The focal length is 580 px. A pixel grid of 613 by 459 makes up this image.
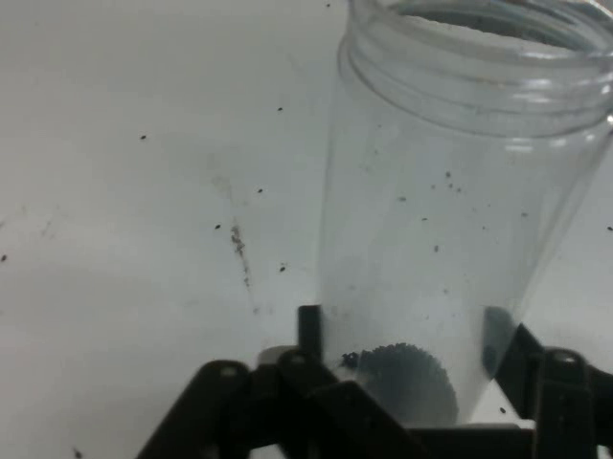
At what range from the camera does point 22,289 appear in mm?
262

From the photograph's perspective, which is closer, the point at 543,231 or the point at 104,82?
the point at 543,231

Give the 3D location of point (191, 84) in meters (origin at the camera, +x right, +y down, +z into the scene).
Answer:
(-0.075, -0.095, 0.378)

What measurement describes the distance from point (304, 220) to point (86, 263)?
11.2 cm

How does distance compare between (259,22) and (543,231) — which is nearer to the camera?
(543,231)

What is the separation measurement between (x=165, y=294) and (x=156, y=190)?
0.222 feet

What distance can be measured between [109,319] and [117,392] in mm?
35

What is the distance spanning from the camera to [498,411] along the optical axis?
257 mm

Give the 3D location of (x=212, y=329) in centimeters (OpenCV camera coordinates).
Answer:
(-4.3, 4.5, 26.3)

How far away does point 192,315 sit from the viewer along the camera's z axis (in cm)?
26.6

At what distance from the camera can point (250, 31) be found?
16.91 inches

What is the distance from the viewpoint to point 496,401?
0.260m

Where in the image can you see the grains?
(411, 379)

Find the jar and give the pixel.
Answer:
(451, 190)

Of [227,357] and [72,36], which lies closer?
[227,357]

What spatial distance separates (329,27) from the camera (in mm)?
450

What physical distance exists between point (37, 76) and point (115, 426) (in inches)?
9.23

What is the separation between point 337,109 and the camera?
0.376 meters

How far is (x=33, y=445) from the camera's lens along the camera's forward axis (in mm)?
219
